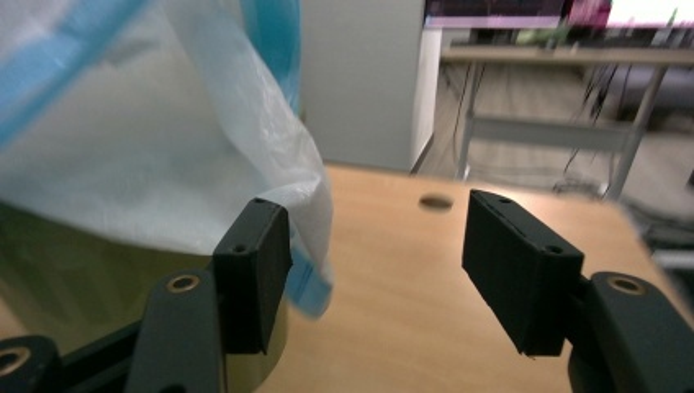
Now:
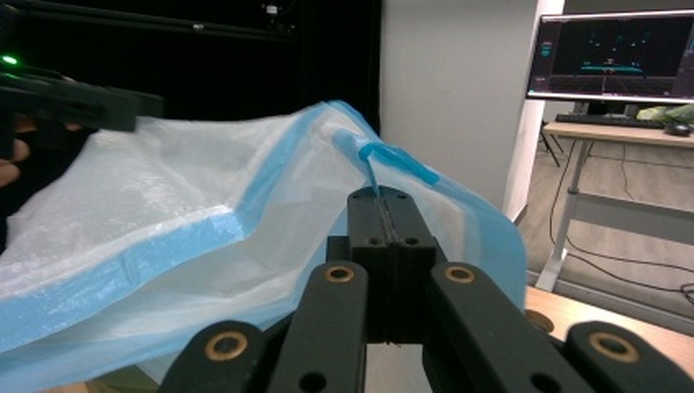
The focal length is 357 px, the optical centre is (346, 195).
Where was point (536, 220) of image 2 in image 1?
[441, 147]
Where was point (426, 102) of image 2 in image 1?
[330, 36]
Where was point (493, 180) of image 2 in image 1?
[401, 111]
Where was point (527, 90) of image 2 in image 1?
[424, 19]
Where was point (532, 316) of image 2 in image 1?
[436, 200]
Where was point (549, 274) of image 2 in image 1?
hidden
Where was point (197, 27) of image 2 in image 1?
out of view
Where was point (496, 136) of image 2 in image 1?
[400, 67]
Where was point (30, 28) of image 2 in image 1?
out of view
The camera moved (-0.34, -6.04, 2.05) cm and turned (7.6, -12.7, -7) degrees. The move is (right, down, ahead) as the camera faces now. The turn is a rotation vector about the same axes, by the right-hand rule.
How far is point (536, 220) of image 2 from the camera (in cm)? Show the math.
In image 1: (441, 147)
Lens distortion: small
Corrected for the turn = (441, 147) rotated by (-7.6, 12.7, 7) degrees = (534, 211)
Shift in y = 211 - 220 = -9 px, too small to triangulate
Estimated depth ≈ 226.9 cm
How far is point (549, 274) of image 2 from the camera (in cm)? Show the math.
In image 1: hidden, so can't triangulate
Estimated depth ≈ 162.8 cm
